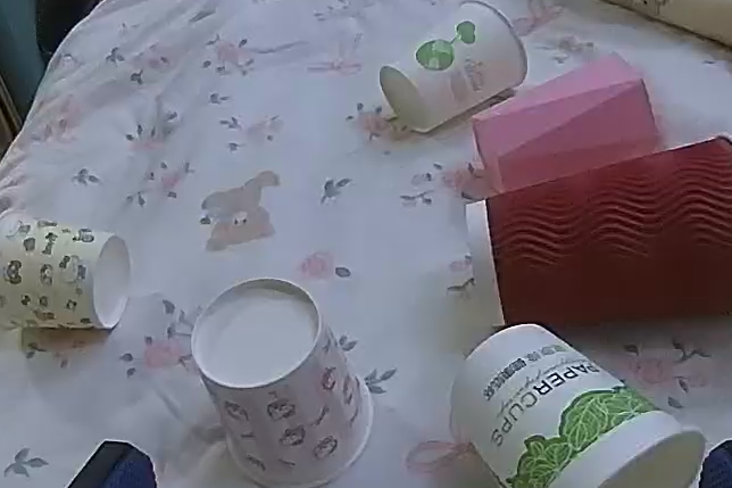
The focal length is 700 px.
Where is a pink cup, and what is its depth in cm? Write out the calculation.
Pixel: (562, 123)
Edges: (475, 146), (649, 99)
Span in the image = √((649 - 475)² + (146 - 99)²) = 180 px
Physical span ≈ 10.3 cm
Depth = focal length · physical span / span in the image = 700 · 10.3 / 180 = 40.1 cm
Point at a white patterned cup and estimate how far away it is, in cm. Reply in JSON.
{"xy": [285, 390], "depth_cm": 24.8}
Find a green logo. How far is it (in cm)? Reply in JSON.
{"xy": [455, 64], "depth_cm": 43.2}
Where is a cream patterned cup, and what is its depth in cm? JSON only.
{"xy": [51, 276], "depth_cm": 32.9}
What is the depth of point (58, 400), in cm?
32.8
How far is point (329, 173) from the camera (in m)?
0.436
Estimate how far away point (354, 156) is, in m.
0.447
